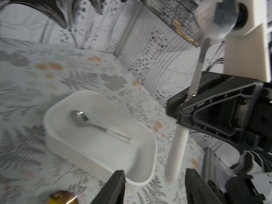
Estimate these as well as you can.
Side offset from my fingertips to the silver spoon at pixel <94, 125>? Left by 158 mm
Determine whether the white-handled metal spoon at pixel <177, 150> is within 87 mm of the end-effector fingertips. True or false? True
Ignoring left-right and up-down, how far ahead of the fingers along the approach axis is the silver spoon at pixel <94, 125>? 223 mm
